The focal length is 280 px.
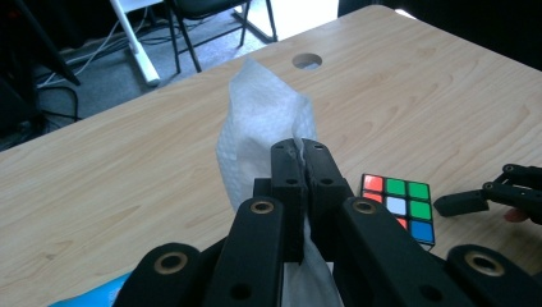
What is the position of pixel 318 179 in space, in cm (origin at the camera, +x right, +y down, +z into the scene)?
(1.4, 0.8, 8.2)

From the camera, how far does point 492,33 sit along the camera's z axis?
39.10 inches

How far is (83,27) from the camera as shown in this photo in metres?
1.674

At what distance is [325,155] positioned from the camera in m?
0.097

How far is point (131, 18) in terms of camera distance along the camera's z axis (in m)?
1.763

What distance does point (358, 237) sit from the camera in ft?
0.202

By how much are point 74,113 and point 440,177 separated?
1597 millimetres

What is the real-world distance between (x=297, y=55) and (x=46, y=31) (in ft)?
6.083

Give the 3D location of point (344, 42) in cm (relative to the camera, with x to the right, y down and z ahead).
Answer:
(12.9, -19.6, 48.7)

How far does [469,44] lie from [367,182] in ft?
1.278

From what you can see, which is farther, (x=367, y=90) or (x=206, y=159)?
(x=367, y=90)

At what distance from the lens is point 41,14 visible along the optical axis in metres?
1.540

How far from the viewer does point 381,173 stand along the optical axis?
310 millimetres

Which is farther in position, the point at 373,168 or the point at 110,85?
the point at 110,85

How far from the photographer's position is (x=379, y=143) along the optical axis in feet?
1.105

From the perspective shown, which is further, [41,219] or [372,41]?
[372,41]

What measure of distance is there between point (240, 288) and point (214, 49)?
172.5 cm
